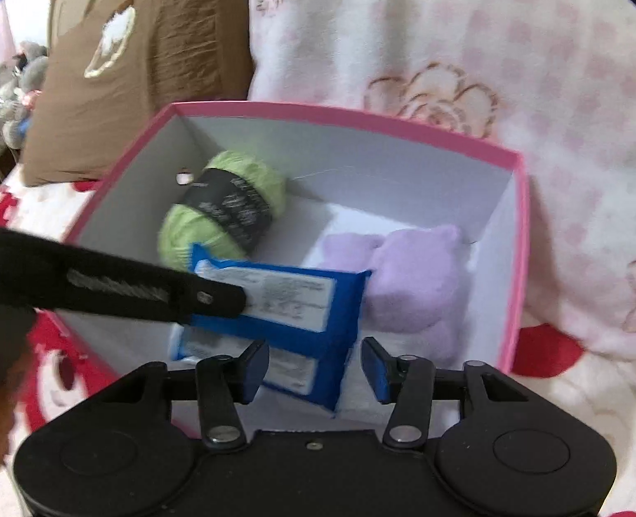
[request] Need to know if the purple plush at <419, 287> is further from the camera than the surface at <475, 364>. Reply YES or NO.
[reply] YES
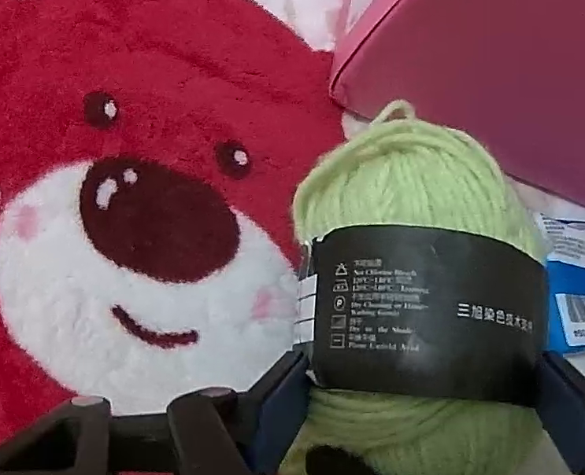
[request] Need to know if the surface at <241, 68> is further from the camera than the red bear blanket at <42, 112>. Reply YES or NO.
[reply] YES
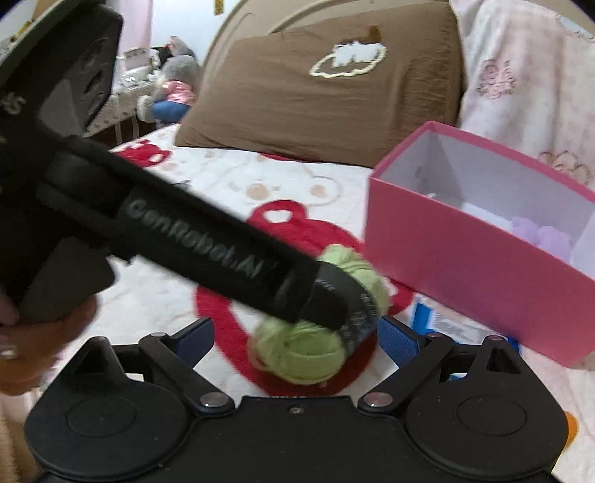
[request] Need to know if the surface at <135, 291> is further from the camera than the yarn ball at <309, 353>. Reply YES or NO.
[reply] YES
